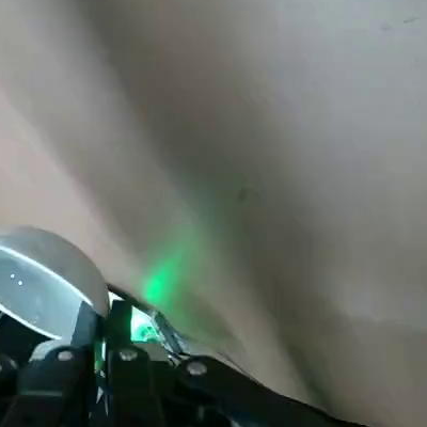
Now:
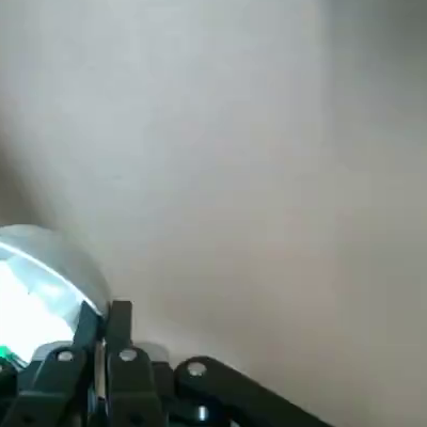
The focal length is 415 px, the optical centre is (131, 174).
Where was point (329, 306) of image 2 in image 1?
out of view
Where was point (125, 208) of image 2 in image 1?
[398, 84]
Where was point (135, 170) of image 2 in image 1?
out of view
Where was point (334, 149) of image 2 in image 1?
out of view
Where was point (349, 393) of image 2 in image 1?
out of view
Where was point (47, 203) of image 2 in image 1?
[237, 110]
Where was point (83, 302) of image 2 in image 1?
on the gripper
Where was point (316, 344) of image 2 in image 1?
out of view
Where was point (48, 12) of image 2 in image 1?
out of view
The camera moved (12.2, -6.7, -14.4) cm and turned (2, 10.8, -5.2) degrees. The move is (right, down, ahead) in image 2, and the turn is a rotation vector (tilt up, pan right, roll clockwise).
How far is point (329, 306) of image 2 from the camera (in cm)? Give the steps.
Match in image 1: out of view, so can't triangulate
Depth by eye ~ 37.5 cm
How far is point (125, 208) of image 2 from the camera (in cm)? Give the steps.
Match in image 1: (398, 84)
Lens distortion: small
Corrected for the turn = (398, 84) rotated by (-2, -10.8, 5.2) degrees = (303, 126)
Parallax in x = 303 - 125 = 178 px
Pixels from centre = 303 - 131 = 172 px
Depth = (focal length * move right - pixels from centre * move ahead) / parallax = (415 * 12.2 - 172 * (-14.4)) / 178 = (5063 - (-2476.8)) / 178 = 7539.8 / 178 = 42.4 cm
